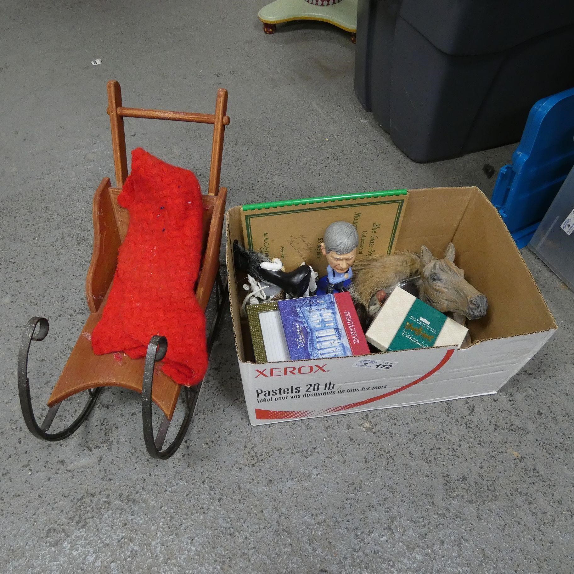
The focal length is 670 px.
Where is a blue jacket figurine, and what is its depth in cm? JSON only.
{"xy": [338, 257], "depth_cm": 101.5}
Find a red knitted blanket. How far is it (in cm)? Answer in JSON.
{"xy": [157, 271], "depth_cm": 93.8}
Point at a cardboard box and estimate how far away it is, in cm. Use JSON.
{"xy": [415, 366], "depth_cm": 91.0}
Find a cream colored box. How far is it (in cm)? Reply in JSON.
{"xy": [412, 325], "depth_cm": 98.5}
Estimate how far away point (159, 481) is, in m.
0.973
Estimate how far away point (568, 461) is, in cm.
99.4
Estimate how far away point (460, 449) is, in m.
1.005
